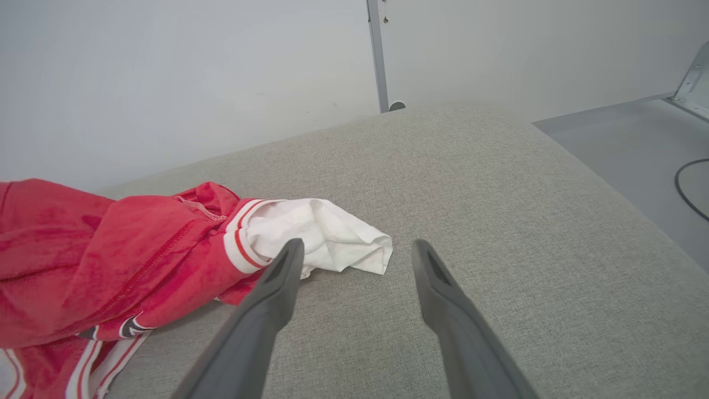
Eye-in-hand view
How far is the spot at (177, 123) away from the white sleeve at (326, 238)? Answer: 0.564 m
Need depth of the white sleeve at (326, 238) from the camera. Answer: 0.189 m
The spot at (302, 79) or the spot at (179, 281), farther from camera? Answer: the spot at (302, 79)
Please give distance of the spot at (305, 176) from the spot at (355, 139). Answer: 0.100 m
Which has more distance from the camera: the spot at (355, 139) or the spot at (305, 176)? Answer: the spot at (355, 139)
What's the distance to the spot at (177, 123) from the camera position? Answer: 0.582 m
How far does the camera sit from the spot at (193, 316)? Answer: 0.230 m
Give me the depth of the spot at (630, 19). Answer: 0.648 m
